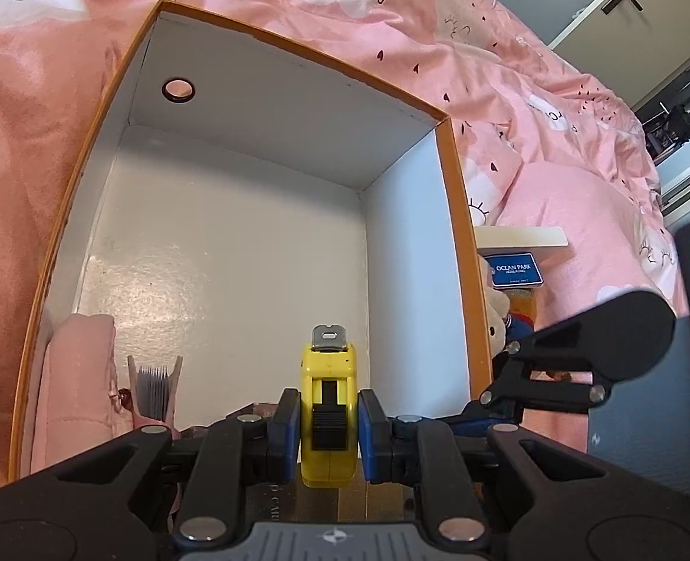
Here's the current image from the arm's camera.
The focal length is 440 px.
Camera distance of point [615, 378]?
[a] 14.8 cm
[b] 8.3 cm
a
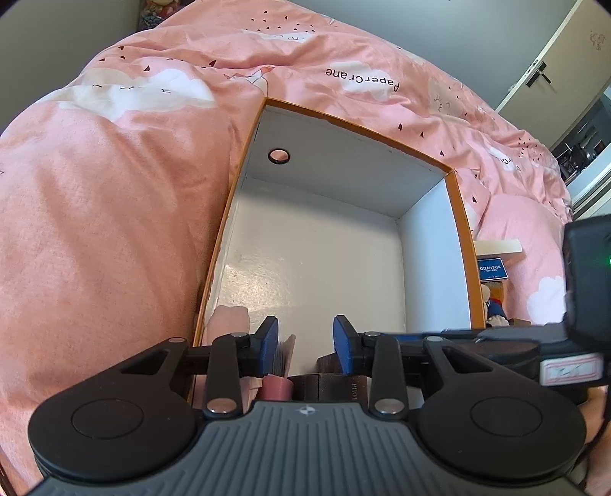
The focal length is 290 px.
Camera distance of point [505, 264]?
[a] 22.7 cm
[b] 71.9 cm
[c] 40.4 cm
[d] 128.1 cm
c
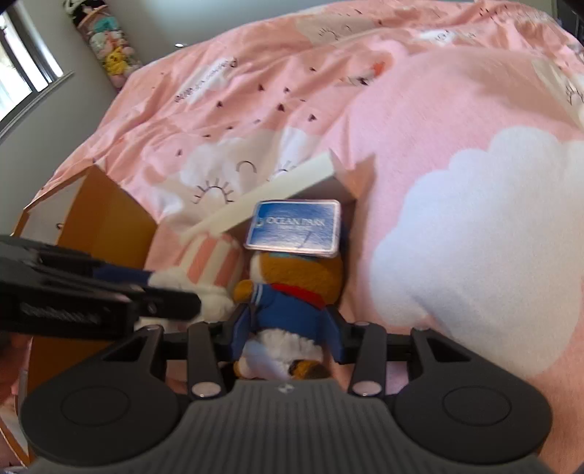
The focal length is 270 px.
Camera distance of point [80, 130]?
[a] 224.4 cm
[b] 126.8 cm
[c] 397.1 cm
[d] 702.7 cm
b
